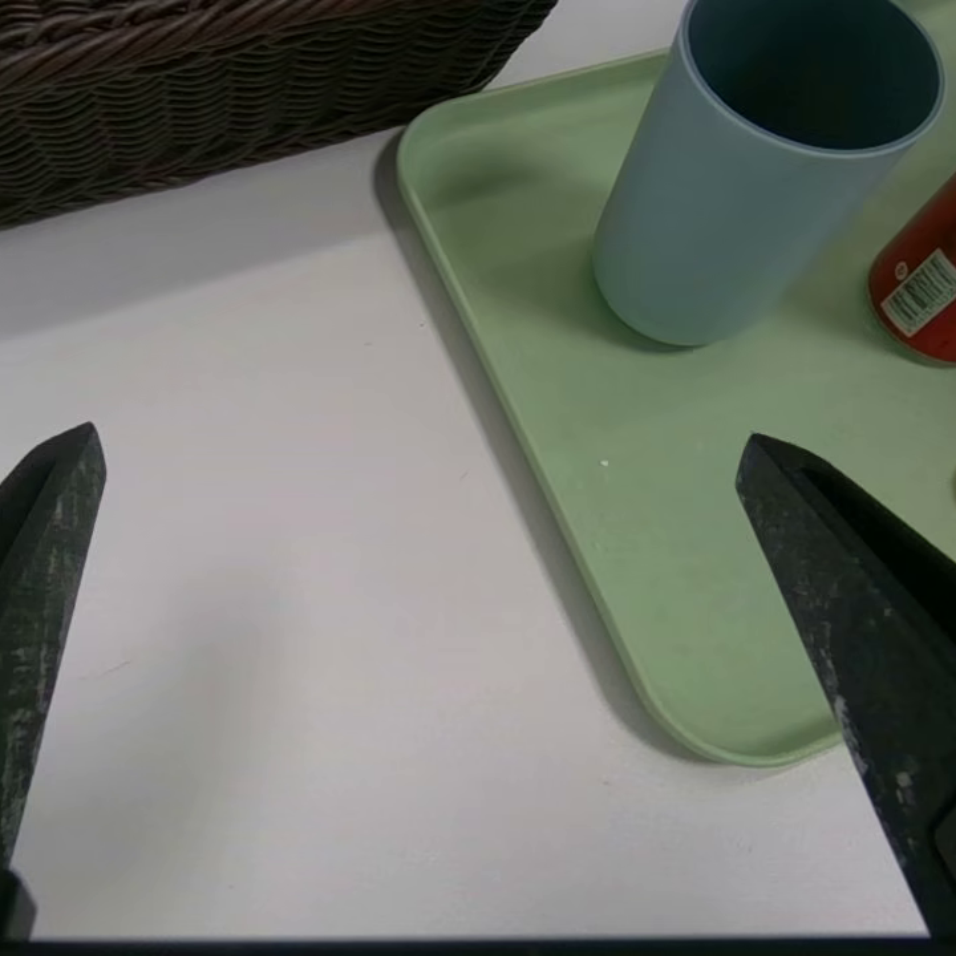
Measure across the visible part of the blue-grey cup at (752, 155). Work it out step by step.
Physical size ≈ 6.7 cm
Edges: (661, 77), (837, 229)
Size in the image = √((837 - 661)² + (229 - 77)²) = 233 px
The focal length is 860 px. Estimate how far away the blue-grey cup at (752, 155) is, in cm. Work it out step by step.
Depth = focal length · physical size / size in the image = 860 · 6.7 / 233 = 24.7 cm
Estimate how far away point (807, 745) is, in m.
0.254
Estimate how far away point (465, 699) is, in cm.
26.0
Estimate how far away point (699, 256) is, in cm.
26.0
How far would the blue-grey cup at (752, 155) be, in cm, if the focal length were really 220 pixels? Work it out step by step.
Depth = focal length · physical size / size in the image = 220 · 6.7 / 233 = 6.3 cm
